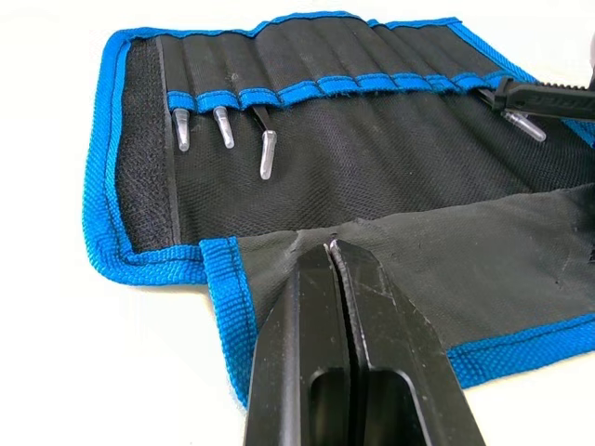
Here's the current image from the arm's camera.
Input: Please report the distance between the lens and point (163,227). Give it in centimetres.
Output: approximately 10.6 cm
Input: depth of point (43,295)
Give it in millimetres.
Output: approximately 99 mm
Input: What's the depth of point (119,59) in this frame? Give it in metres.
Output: approximately 0.168 m
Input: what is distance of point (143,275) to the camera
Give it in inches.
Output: approximately 3.8 in
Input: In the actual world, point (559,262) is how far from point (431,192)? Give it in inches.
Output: approximately 1.8 in
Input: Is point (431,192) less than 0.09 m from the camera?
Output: no
